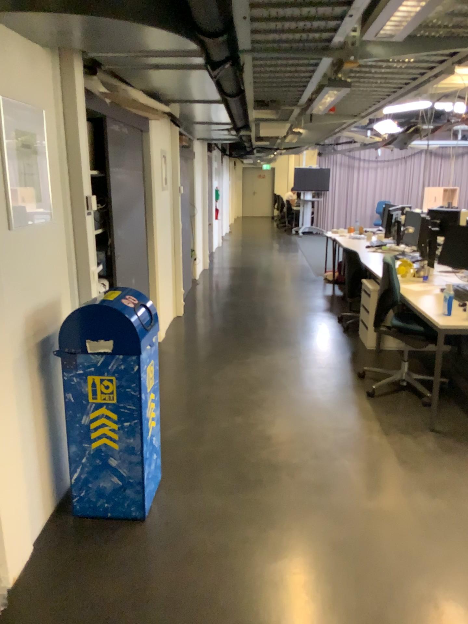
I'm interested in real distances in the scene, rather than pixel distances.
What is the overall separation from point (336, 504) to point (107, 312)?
149 cm

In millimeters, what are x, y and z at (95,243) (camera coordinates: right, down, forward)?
(-780, -347, 2912)

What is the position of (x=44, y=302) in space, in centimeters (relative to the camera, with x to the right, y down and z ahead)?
(-89, -1, 242)

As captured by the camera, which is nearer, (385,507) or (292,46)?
(292,46)

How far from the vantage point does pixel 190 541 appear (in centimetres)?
234

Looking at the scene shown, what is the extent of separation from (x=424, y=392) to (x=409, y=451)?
2.39ft

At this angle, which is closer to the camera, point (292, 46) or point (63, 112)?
point (292, 46)

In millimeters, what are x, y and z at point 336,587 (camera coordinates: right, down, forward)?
(418, 1142, 2082)

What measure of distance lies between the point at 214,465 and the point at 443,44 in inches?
92.7

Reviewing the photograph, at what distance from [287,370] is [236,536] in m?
2.15

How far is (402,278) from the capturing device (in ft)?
13.6

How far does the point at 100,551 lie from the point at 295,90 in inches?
102

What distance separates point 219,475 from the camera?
2869 mm

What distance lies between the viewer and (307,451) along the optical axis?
3117 millimetres

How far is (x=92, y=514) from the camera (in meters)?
2.49

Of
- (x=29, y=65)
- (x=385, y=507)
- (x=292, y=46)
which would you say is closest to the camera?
(x=292, y=46)

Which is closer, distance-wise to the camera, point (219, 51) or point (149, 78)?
point (219, 51)

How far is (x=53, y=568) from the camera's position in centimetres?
218

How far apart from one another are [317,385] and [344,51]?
2.65 metres

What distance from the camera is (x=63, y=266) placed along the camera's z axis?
2.62m

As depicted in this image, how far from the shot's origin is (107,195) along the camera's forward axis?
365 centimetres

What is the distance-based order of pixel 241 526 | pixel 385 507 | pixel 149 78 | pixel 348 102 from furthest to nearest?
pixel 348 102 > pixel 149 78 > pixel 385 507 > pixel 241 526

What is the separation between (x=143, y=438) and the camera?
2430 millimetres
